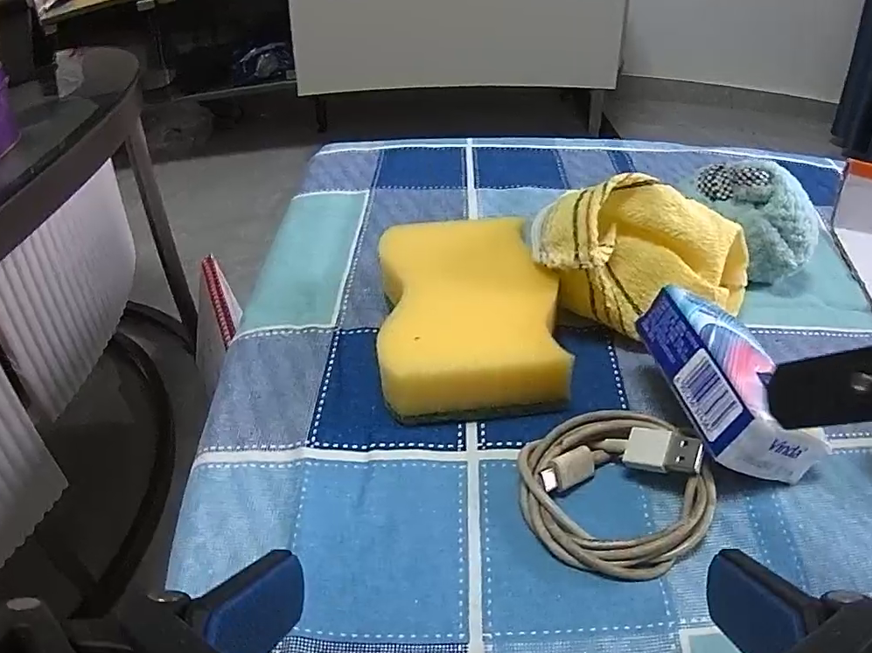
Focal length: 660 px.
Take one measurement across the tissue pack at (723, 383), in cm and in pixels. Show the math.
True size ≈ 8.4 cm
Endpoints: (664, 290), (789, 485)
Size in the image = √((789 - 664)² + (485 - 290)²) = 232 px
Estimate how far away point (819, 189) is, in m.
0.41
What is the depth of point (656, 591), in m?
0.19
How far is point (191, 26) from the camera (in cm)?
103.9
